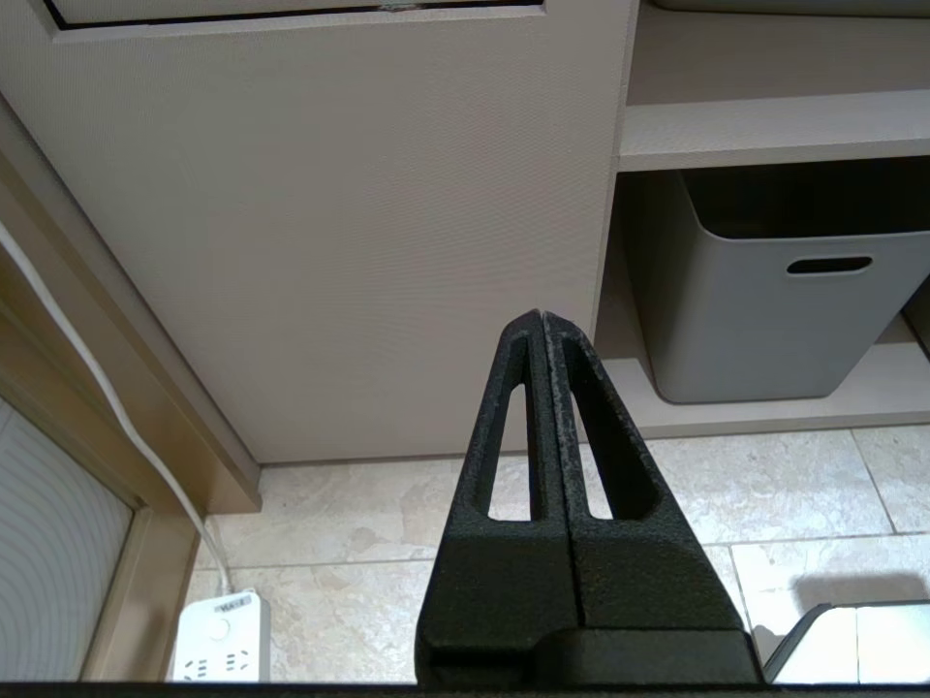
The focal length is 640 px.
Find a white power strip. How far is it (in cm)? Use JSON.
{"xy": [222, 652], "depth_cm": 66.7}
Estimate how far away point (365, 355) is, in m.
0.64
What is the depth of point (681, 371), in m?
0.77
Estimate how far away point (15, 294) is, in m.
0.48
